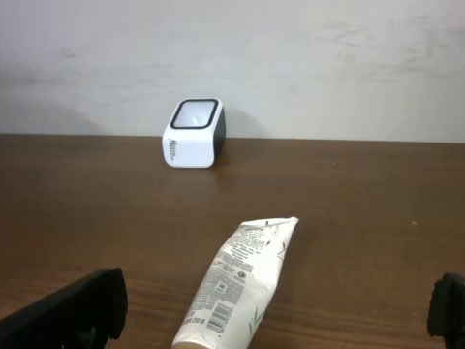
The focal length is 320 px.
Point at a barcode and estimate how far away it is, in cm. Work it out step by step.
Position in the image: (221, 314)
Edges: (214, 330), (225, 306)
Apparent size = sqrt((225 - 214)^2 + (330 - 306)^2) = 26 px
Real size: about 2.0 cm
Depth = focal length * real size / apparent size = 320 * 2.0 / 26 = 24.6 cm
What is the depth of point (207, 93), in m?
0.623
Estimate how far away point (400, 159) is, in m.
0.538
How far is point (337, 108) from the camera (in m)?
0.591
